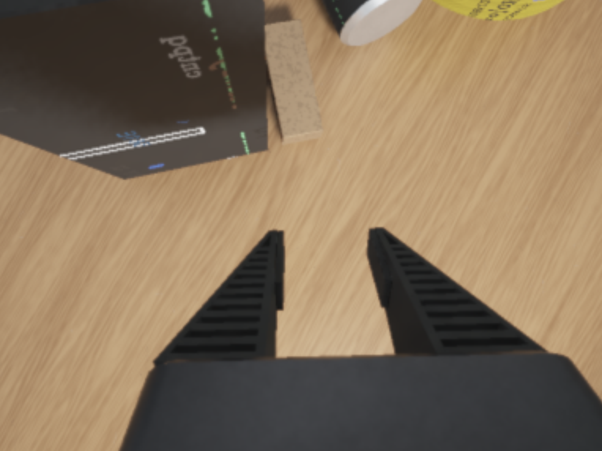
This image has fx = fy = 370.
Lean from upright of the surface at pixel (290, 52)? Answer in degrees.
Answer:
90 degrees
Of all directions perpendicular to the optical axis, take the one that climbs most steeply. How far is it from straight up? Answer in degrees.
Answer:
85 degrees
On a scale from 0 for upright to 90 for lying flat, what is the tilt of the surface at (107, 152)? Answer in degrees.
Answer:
0 degrees
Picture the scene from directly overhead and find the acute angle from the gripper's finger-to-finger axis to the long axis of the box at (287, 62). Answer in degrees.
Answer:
80 degrees
